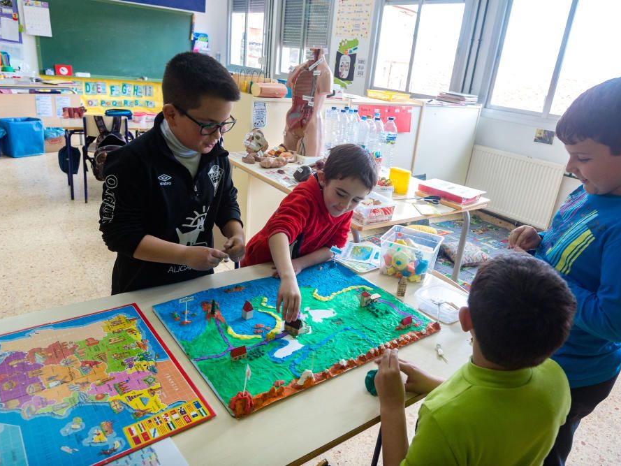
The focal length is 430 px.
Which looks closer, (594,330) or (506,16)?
(594,330)

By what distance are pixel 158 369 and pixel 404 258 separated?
2.70ft

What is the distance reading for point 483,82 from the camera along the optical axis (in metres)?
4.32

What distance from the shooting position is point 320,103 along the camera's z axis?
2.57 metres

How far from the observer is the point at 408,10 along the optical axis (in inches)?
192

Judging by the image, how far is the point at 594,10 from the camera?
359cm

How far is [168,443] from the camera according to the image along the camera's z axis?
0.76 metres

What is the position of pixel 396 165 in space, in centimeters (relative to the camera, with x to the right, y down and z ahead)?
(74, -59, 371)

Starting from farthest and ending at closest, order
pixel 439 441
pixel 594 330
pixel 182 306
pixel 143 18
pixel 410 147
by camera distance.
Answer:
pixel 143 18 > pixel 410 147 > pixel 182 306 > pixel 594 330 > pixel 439 441

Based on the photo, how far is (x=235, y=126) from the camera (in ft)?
9.75

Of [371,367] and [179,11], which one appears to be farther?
[179,11]

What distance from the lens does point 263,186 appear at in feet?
9.41

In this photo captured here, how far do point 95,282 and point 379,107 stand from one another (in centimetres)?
226

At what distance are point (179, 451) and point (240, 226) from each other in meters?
0.79

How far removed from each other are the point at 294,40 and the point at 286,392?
20.8ft

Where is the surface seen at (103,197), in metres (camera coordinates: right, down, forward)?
(-0.54, -0.09, 1.16)

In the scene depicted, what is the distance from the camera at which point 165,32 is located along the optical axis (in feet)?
22.5

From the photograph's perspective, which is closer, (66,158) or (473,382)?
(473,382)

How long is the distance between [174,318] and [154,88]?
683cm

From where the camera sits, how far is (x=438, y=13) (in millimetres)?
4595

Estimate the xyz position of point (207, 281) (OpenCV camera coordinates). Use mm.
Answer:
(-307, 144, 1297)

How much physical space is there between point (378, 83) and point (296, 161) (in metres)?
3.16

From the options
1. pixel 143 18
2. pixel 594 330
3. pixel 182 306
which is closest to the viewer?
pixel 594 330
